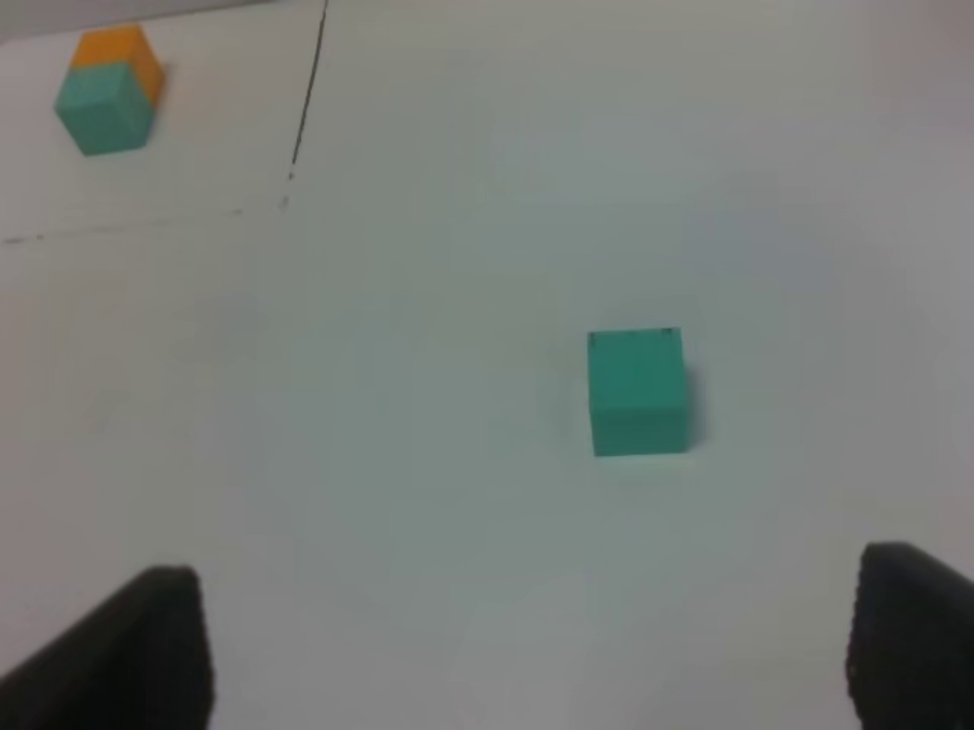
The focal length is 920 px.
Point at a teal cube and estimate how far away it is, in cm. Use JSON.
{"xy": [638, 390], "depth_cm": 38.2}
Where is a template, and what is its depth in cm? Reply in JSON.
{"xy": [107, 90], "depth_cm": 56.2}
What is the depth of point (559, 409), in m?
0.424
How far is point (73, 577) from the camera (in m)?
0.403
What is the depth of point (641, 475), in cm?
39.8
